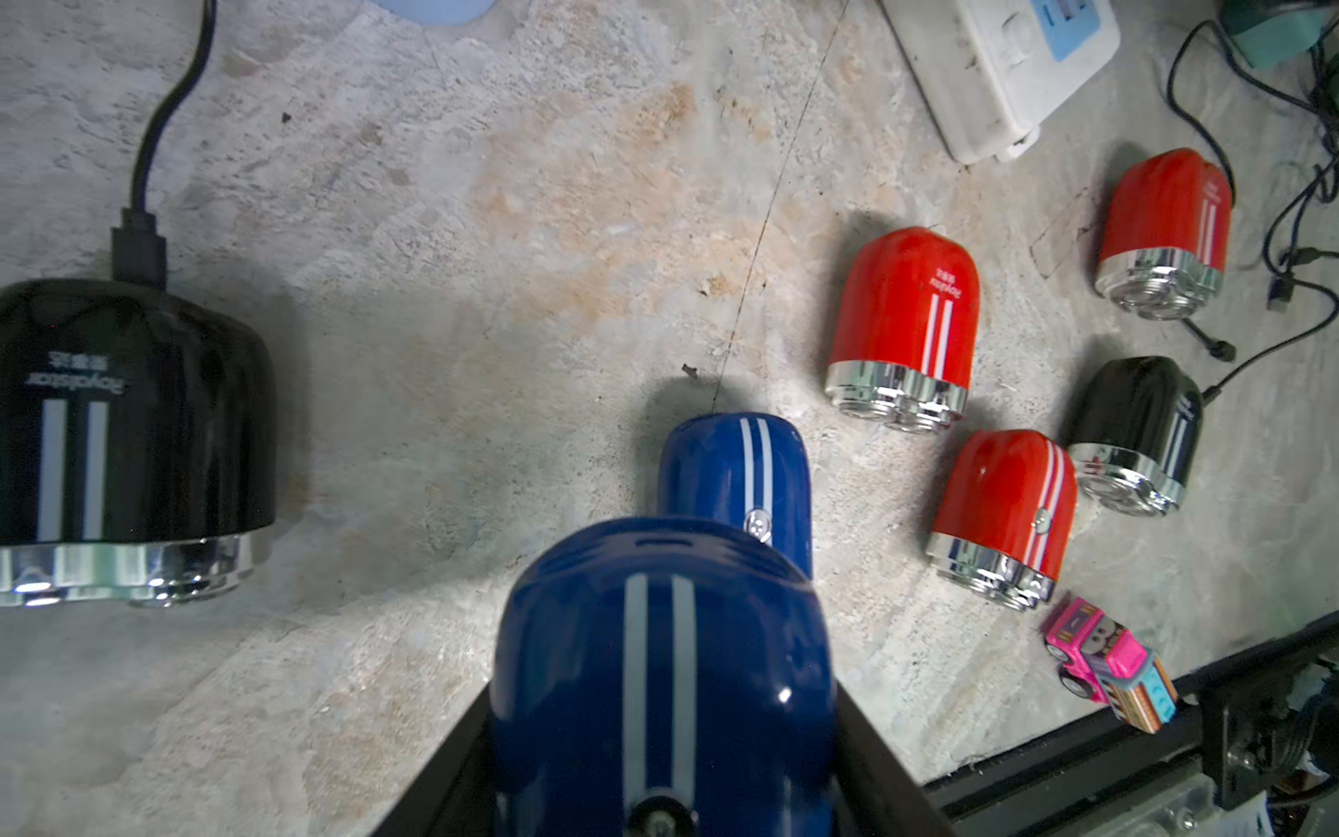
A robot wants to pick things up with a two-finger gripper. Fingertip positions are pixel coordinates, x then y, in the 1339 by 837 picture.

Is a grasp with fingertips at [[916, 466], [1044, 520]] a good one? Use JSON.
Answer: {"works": true}

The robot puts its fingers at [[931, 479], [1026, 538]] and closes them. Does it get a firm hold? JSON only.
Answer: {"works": true}

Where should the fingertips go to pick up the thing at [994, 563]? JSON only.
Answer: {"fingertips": [[929, 590], [994, 412]]}

